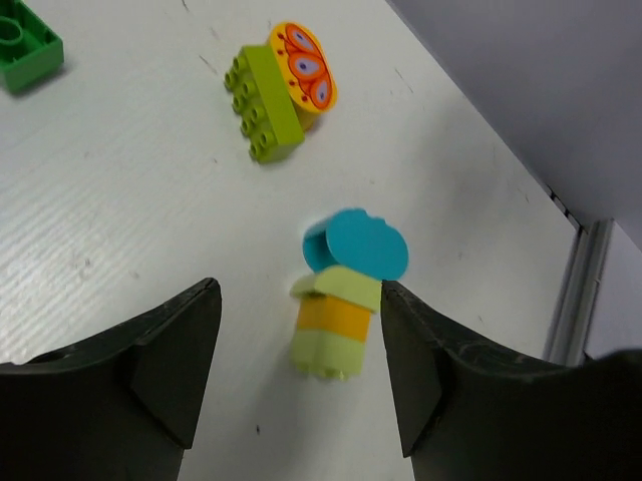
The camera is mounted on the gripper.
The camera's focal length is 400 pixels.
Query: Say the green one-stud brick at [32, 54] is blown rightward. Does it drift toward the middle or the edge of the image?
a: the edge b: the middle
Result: b: the middle
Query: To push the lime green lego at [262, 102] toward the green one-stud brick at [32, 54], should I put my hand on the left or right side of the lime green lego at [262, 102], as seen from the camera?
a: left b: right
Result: b: right
